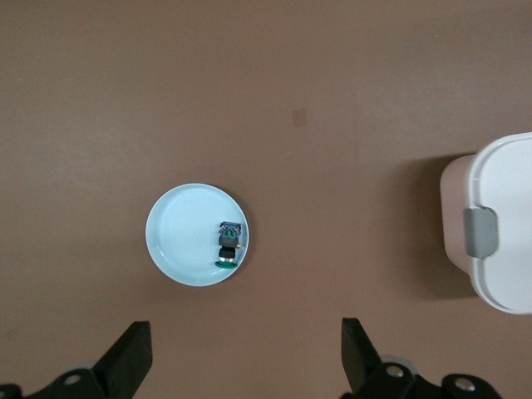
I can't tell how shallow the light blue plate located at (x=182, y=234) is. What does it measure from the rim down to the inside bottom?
1.7 centimetres
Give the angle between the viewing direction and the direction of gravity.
6°
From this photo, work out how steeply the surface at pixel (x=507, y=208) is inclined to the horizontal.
2°
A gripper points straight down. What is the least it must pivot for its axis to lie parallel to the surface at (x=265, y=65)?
90°
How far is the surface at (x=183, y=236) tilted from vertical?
89°
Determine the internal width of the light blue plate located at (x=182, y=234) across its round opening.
17.4 centimetres
